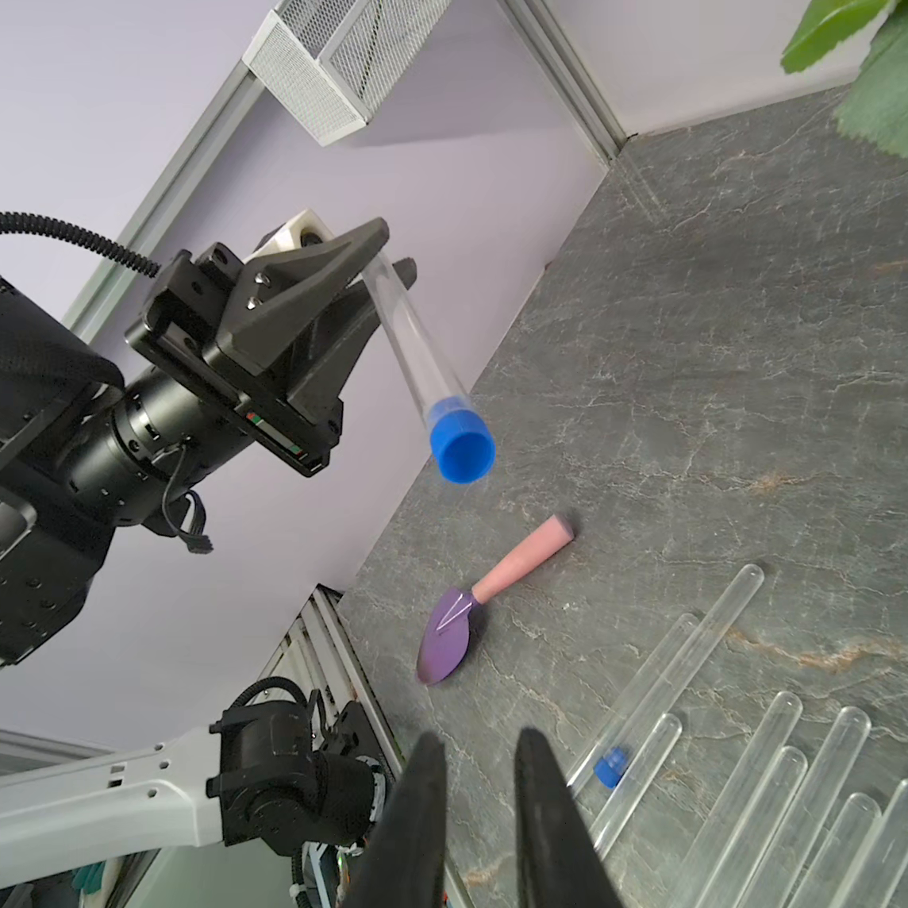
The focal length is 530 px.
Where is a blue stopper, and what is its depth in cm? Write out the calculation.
Position in the image: (463, 444)
Endpoints: (449, 412), (476, 480)
Apparent size = √((476 − 449)² + (480 − 412)²) = 73 px
Real size ≈ 1.7 cm
Distance from the camera = focal length × real size ÷ apparent size = 530 × 1.7 ÷ 73 = 12.3 cm
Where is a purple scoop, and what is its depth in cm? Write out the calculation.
Position in the image: (447, 640)
Endpoints: (431, 683), (462, 590)
Apparent size = √((462 − 431)² + (683 − 590)²) = 98 px
Real size ≈ 8.4 cm
Distance from the camera = focal length × real size ÷ apparent size = 530 × 8.4 ÷ 98 = 45.4 cm
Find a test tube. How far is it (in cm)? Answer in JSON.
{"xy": [658, 745], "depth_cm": 32.9}
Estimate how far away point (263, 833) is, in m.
0.391
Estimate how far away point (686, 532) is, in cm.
38.8
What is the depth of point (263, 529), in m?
0.684
